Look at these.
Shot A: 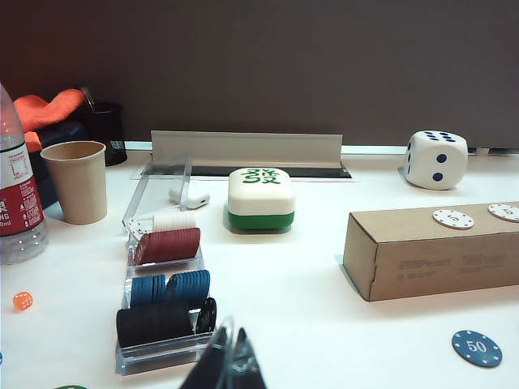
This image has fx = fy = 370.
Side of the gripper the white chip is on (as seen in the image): right
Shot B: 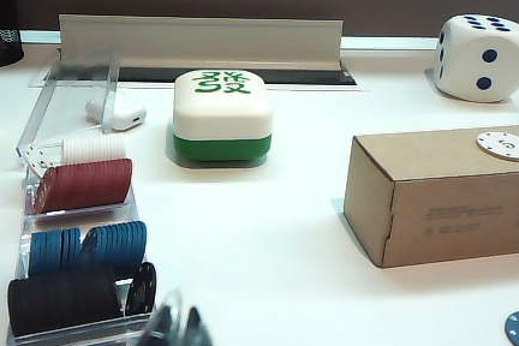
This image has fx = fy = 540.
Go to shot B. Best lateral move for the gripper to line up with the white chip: right.
